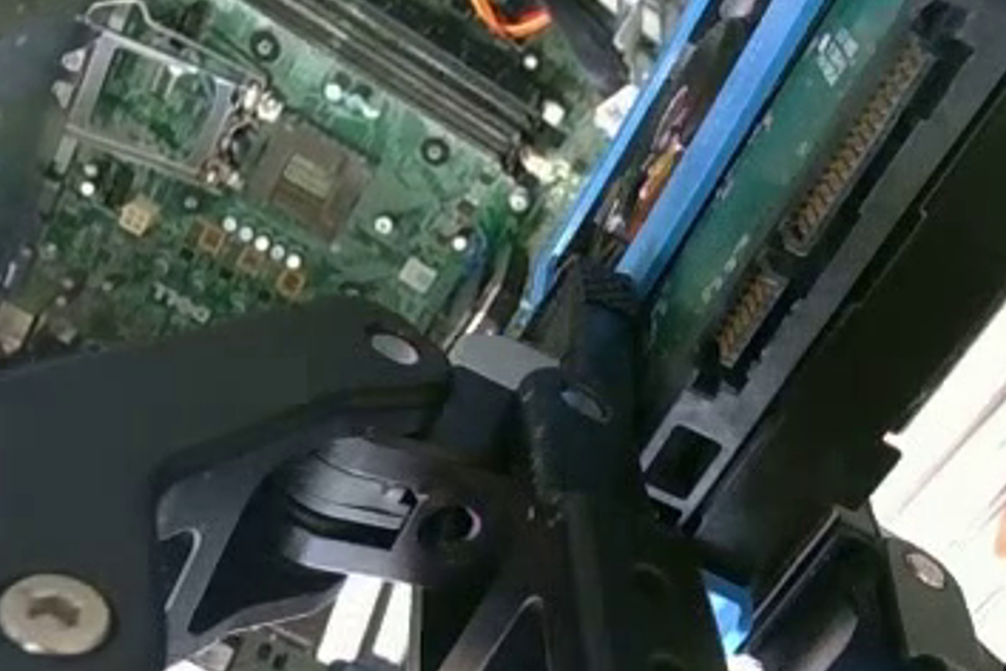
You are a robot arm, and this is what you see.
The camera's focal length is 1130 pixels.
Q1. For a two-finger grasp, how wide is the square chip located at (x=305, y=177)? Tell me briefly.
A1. The real-world width of the square chip located at (x=305, y=177) is close to 4.1cm.

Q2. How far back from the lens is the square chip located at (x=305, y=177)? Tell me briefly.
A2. The square chip located at (x=305, y=177) is at a depth of 45.9cm.

